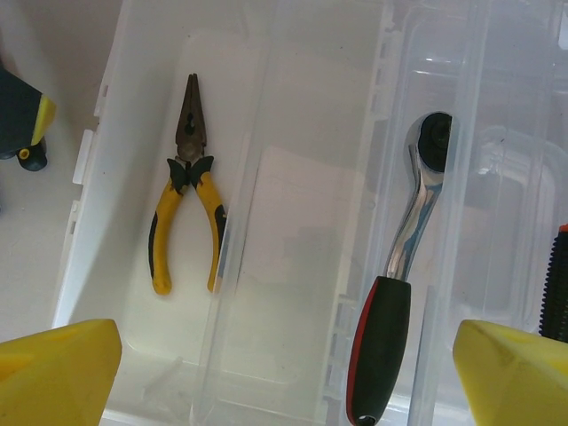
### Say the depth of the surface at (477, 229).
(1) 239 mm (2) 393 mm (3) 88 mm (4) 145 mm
1

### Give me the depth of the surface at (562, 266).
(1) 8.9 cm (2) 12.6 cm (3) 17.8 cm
2

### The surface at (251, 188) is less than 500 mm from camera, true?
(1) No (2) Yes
2

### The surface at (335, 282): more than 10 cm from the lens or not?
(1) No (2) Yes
2

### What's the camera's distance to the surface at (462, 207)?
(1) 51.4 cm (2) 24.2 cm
2

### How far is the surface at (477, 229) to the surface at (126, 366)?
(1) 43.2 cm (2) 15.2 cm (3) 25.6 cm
3

